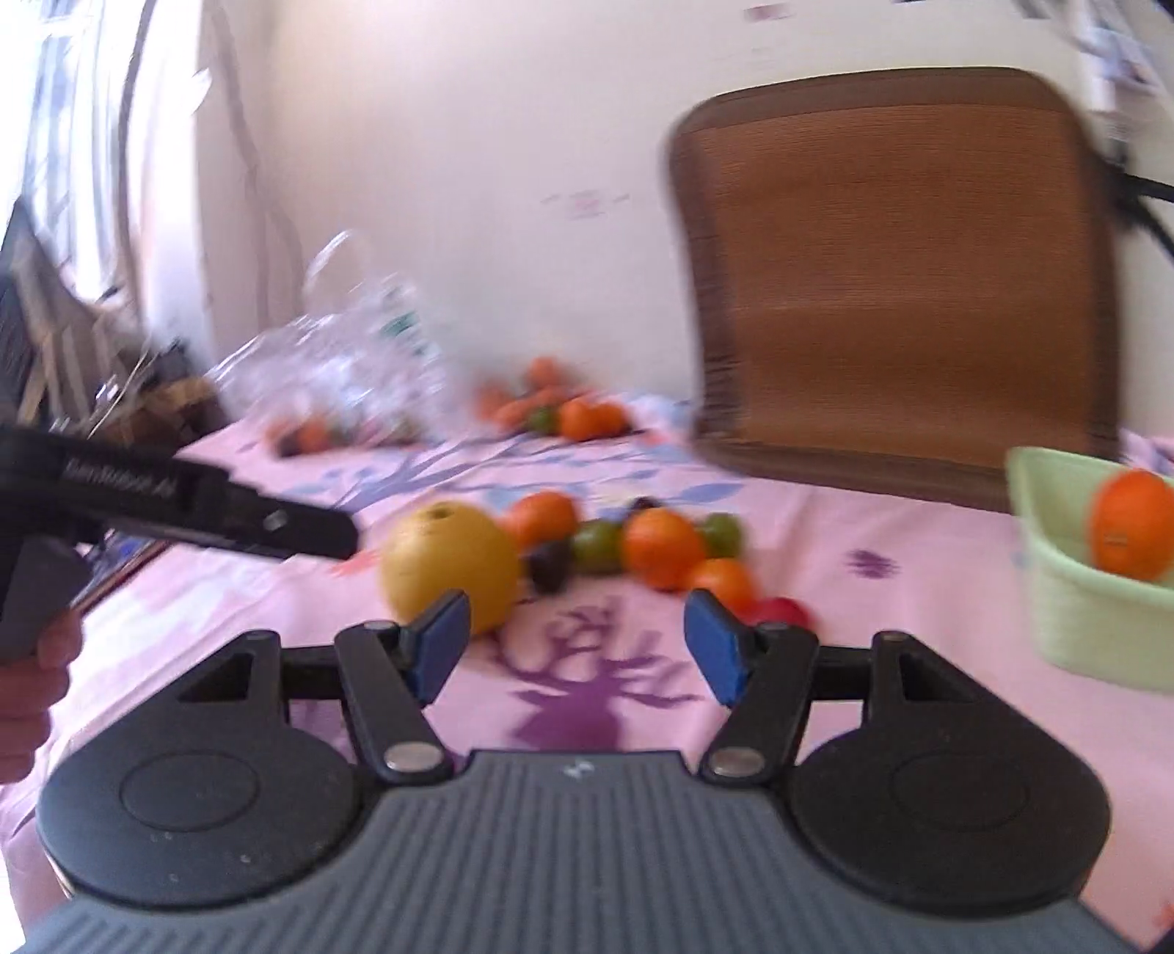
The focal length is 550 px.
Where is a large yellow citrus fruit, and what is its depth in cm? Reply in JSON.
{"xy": [446, 544], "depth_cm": 21.5}
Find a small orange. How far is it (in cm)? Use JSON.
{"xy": [662, 548], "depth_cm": 24.2}
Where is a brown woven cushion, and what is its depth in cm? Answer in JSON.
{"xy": [902, 253], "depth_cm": 34.5}
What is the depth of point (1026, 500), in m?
0.183
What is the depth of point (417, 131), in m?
0.558
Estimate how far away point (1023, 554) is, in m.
0.234
